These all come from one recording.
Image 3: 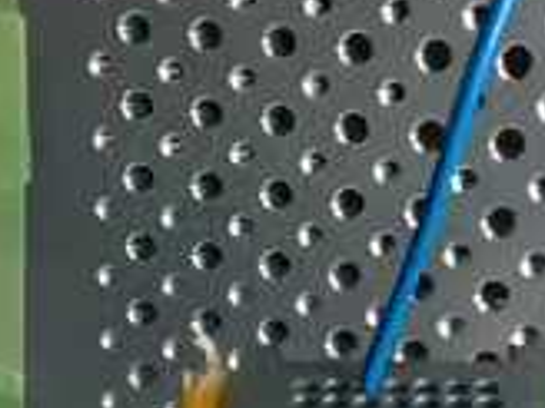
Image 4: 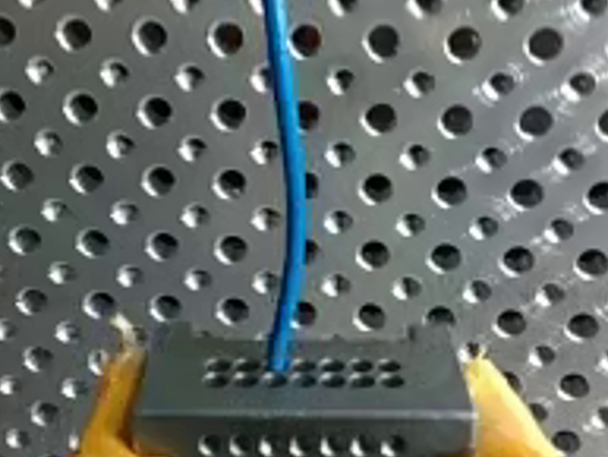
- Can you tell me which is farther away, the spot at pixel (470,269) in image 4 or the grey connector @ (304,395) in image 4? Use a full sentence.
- In terms of distance to the camera, between the spot at pixel (470,269) in image 4 and the grey connector @ (304,395) in image 4 the larger belongs to the spot at pixel (470,269) in image 4.
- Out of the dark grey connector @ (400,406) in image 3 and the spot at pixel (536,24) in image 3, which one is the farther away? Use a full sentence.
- Checking the dark grey connector @ (400,406) in image 3 against the spot at pixel (536,24) in image 3, the farther from the camera turns out to be the spot at pixel (536,24) in image 3.
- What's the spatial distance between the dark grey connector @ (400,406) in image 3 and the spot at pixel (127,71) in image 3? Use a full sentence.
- distance from the dark grey connector @ (400,406) in image 3 to the spot at pixel (127,71) in image 3 is roughly 17.7 centimetres
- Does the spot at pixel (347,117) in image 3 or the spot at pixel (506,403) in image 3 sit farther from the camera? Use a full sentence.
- Ranking the spot at pixel (347,117) in image 3 and the spot at pixel (506,403) in image 3 by depth, the farther comes out as the spot at pixel (347,117) in image 3.
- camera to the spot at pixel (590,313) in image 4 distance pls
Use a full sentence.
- The photo places the spot at pixel (590,313) in image 4 at a depth of 27.0 centimetres.
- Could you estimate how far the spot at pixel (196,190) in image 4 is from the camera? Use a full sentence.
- The depth of the spot at pixel (196,190) in image 4 is 26.4 centimetres.
